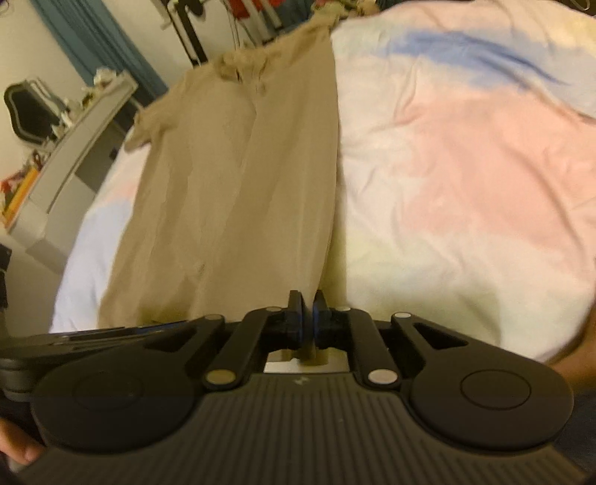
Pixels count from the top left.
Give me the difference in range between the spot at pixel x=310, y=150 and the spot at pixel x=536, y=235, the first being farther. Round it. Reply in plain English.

Estimated 0.11 m.

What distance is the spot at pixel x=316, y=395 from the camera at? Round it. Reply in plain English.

It's roughly 0.05 m from the lens.

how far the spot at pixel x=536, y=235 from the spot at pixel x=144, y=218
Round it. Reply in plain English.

Just about 0.44 m.

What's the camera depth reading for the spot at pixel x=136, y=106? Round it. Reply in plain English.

I'd say 1.54 m.

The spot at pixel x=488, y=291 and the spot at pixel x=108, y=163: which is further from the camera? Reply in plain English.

The spot at pixel x=108, y=163 is deeper.

